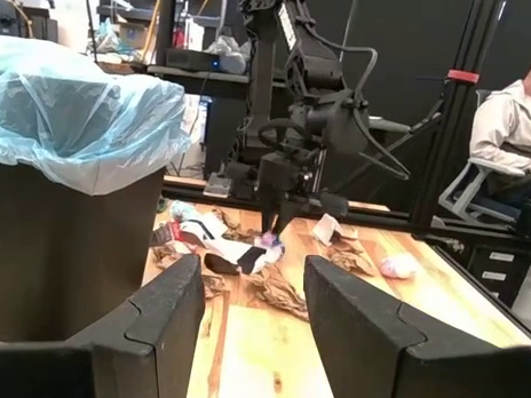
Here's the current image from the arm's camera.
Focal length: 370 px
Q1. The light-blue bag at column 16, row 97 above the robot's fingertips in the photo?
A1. Yes.

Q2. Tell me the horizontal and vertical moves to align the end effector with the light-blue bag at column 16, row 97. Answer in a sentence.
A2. Pointing the fingers straight at the light-blue bag at column 16, row 97 calls for a shift of 14cm to the left and 4cm up.

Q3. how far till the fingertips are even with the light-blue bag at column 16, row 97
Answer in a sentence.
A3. Moving straight along its axis, the tool tip reaches the level of the light-blue bag at column 16, row 97 after 14cm.

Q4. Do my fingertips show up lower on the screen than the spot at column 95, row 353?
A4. No.

